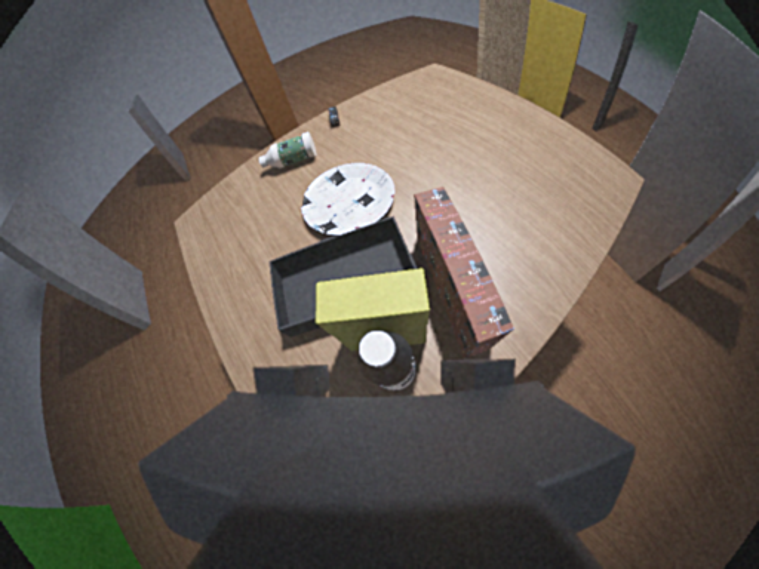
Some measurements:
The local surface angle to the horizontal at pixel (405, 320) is 90°.
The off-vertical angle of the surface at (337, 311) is 89°.
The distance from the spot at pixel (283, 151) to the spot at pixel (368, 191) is 10 inches.
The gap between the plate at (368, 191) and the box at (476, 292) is 3 inches.
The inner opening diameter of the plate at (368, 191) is 7 inches.
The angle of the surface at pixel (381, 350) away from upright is 89°.
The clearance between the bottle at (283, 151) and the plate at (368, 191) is 3 inches.
